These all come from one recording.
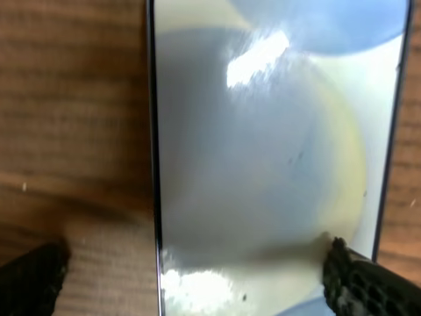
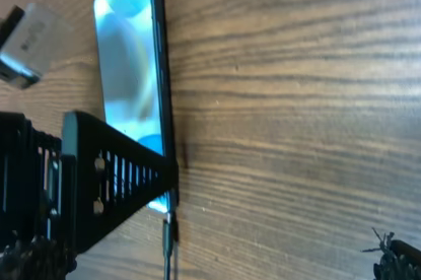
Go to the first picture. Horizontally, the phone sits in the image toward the right.
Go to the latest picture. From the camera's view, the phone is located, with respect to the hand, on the left.
